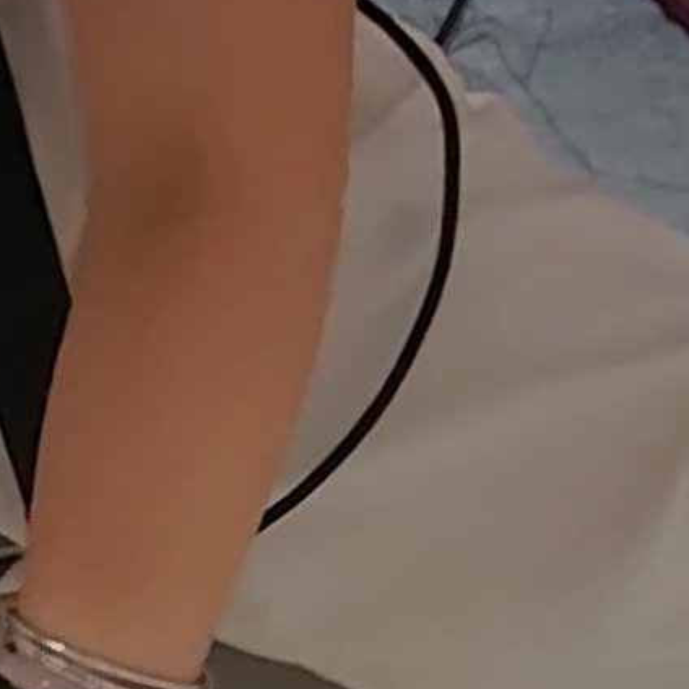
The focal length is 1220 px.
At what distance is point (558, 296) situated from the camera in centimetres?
42.7

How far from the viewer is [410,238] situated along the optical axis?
1.395 ft

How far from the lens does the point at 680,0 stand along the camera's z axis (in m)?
0.600

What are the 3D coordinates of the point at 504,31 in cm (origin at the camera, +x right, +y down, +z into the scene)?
(7.5, -14.5, 59.1)

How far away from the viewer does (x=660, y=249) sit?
43.4cm

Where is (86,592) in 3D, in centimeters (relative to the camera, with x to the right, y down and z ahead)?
(-6.3, 6.1, 29.2)

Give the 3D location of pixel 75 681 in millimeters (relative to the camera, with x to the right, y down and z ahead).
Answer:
(-66, 83, 290)

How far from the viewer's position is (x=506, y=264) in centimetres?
43.6

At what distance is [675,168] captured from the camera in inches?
21.64

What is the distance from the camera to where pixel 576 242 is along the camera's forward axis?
428 mm

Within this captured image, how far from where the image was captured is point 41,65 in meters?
0.357

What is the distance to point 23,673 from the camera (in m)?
0.297
